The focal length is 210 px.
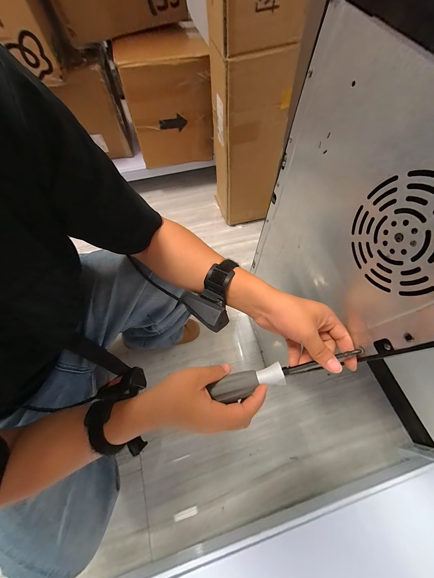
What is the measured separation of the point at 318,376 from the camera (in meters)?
0.70

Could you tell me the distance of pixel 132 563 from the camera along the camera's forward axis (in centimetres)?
52.1

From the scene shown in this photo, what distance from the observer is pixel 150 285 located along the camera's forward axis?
0.40 metres

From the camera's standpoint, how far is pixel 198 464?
2.000 feet

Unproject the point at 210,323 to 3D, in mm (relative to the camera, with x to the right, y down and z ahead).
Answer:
(-9, 46, 282)

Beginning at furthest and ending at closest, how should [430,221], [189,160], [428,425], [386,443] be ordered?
[189,160] > [386,443] > [428,425] > [430,221]

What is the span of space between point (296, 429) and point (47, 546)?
597 mm

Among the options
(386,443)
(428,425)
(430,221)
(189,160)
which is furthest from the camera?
(189,160)

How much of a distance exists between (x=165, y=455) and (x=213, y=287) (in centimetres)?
61.0

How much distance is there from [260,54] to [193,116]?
0.36 meters

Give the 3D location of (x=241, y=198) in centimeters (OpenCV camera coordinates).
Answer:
(10.7, -40.2, 94.0)

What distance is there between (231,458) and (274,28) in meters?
1.10

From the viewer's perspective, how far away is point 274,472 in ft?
1.98

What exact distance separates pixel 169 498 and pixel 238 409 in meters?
0.58

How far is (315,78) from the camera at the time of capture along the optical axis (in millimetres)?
240

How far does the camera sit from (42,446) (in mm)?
261

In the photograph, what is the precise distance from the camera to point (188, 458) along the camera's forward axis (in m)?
0.62

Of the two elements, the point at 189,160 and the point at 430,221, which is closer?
the point at 430,221

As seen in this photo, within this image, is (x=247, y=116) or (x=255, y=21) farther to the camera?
(x=247, y=116)

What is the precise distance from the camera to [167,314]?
43.5 cm

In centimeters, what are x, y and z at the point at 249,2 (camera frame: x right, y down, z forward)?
(6.8, -61.1, 45.1)

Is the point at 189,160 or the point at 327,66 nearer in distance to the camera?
the point at 327,66

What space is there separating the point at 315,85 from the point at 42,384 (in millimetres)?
573
